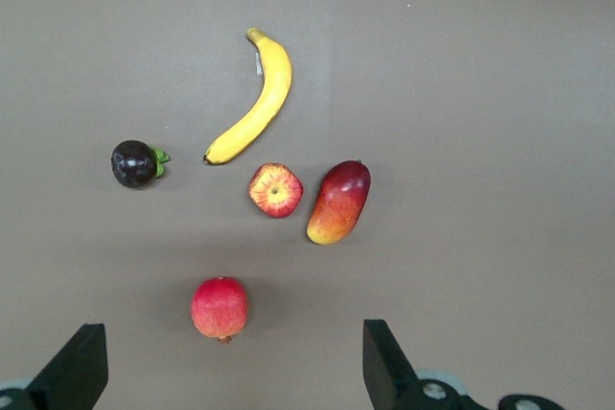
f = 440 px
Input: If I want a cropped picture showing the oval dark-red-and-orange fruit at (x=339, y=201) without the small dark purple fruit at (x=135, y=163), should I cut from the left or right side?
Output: Left.
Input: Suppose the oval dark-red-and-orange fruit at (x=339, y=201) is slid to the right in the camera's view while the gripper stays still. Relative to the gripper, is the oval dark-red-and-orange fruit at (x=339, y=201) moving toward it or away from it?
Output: Away from it.
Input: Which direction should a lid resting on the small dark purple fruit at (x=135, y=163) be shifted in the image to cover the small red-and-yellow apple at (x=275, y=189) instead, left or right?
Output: Right.
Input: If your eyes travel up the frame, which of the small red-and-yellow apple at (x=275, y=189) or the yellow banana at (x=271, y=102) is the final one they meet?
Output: The yellow banana.
